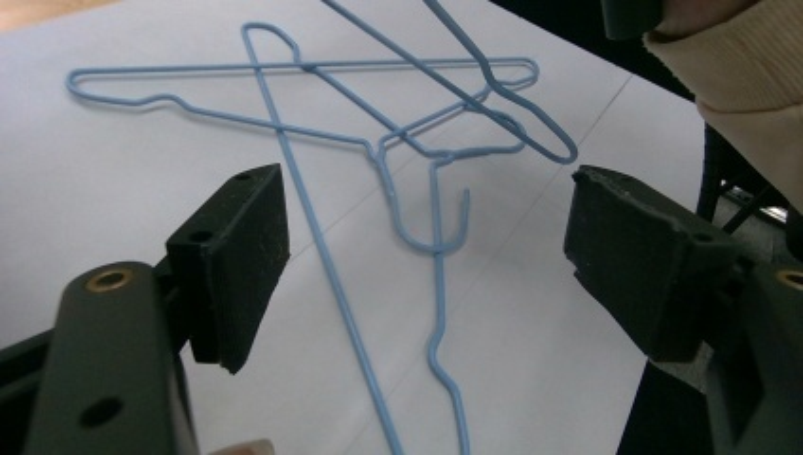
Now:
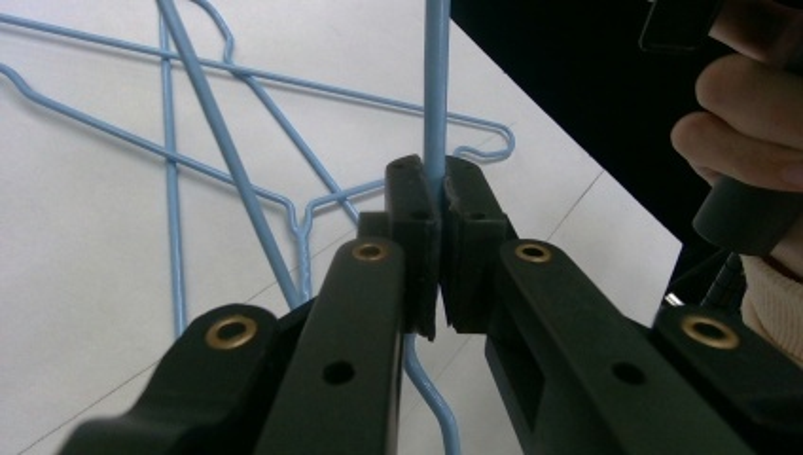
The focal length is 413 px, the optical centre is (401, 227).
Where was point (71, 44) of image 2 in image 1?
[200, 75]
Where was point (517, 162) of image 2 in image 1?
[544, 84]
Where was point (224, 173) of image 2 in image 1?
[316, 131]
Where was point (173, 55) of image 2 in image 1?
[261, 66]
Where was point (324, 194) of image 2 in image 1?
[388, 133]
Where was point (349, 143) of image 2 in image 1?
[399, 97]
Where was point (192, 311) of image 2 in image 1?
[319, 218]
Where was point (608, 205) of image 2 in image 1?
[642, 102]
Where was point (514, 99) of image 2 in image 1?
[532, 35]
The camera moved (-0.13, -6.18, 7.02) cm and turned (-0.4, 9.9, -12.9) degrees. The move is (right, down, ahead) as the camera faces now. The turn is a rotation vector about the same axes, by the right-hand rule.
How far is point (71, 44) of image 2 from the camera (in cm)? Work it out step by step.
Same point in image 1: (200, 75)
Lens distortion: small
Corrected for the turn = (200, 75) rotated by (0.4, -9.9, 12.9) degrees = (148, 2)
Parallax in x = 148 - 71 = 77 px
Pixels from centre = 148 - 401 = -253 px
Depth = (focal length * move right - pixels from centre * move ahead) / parallax = (413 * (-0.13) - (-253) * 7.02) / 77 = (-53.69 - (-1776.06)) / 77 = 1722.37 / 77 = 22.4 cm
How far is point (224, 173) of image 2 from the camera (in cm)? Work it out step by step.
Same point in image 1: (316, 131)
Lens distortion: small
Corrected for the turn = (316, 131) rotated by (0.4, -9.9, 12.9) degrees = (264, 98)
Parallax in y = 98 - 173 = -75 px
Pixels from centre = 98 - 227 = -129 px
Depth = (focal length * move down - pixels from centre * move ahead) / parallax = (413 * (-6.18) - (-129) * 7.02) / (-75) = (-2552.34 - (-905.58)) / (-75) = -1646.76 / (-75) = 22.0 cm
